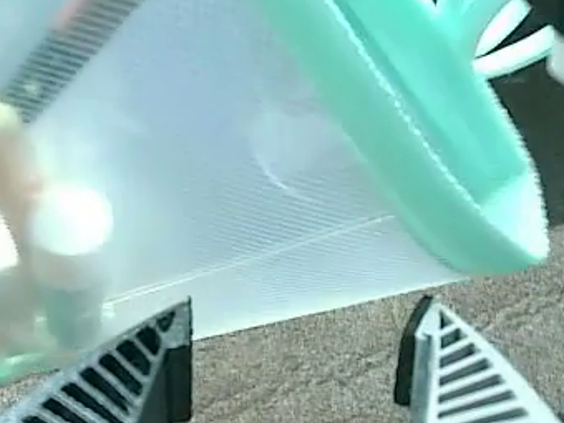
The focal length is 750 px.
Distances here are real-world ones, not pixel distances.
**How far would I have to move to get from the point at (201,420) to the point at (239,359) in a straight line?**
About 3.9 cm, straight-line.

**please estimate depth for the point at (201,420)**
About 36.4 cm.

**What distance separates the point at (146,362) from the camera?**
Somewhere near 12.3 cm.

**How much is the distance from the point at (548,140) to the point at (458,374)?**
My estimate is 45.7 cm.

